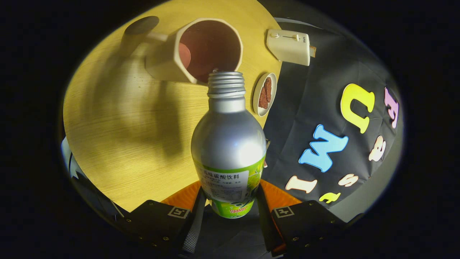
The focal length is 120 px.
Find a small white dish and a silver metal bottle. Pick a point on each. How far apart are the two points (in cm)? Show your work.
Small white dish: at (256, 107), depth ≈ 41.9 cm
Silver metal bottle: at (229, 144), depth ≈ 7.5 cm
Offset across the image ≈ 15.0 cm
Depth offset = 41.9 − 7.5 = 34.4 cm
Total distance = √(offset across the image² + depth offset²) = √(15.0² + 34.4²) = 37.5 cm
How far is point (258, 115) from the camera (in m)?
0.504
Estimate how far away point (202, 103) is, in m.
0.262
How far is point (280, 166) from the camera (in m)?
0.811
